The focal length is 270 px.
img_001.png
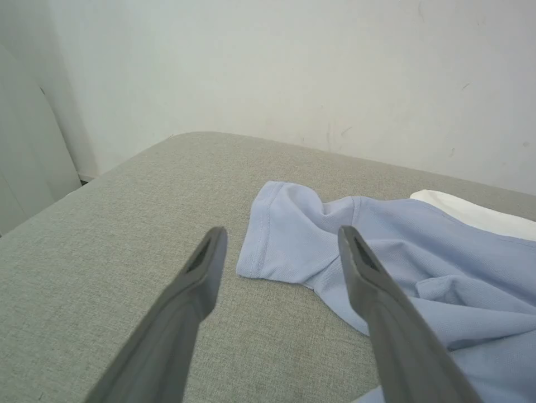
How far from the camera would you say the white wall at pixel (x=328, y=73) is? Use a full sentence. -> From the lens, the white wall at pixel (x=328, y=73) is about 0.56 m away.
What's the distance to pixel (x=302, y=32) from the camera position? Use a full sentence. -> Along the camera's viewing axis, pixel (x=302, y=32) is 0.54 m out.
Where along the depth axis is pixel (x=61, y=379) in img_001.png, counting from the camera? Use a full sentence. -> Measured from the camera, pixel (x=61, y=379) in img_001.png is 0.18 m away.
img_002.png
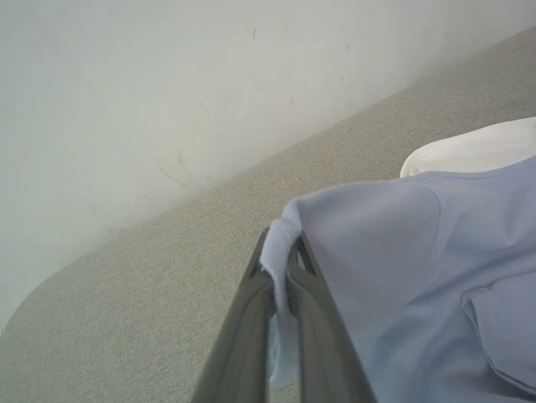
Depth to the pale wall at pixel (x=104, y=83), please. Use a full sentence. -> The z-distance from the camera to the pale wall at pixel (x=104, y=83) is 0.40 m.
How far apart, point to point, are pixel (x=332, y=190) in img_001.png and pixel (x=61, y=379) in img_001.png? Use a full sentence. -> A string stretched from pixel (x=332, y=190) in img_001.png to pixel (x=61, y=379) in img_001.png would measure 0.30 m.
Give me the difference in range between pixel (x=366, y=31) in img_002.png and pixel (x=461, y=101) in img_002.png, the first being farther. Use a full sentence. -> How much farther pixel (x=366, y=31) in img_002.png is than pixel (x=461, y=101) in img_002.png from the camera: 0.13 m.
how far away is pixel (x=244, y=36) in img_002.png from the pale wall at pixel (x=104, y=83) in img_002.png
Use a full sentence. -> The real-world distance between the pale wall at pixel (x=104, y=83) in img_002.png and pixel (x=244, y=36) in img_002.png is approximately 0.21 m.
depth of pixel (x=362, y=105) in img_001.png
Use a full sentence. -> The photo places pixel (x=362, y=105) in img_001.png at a depth of 0.57 m.
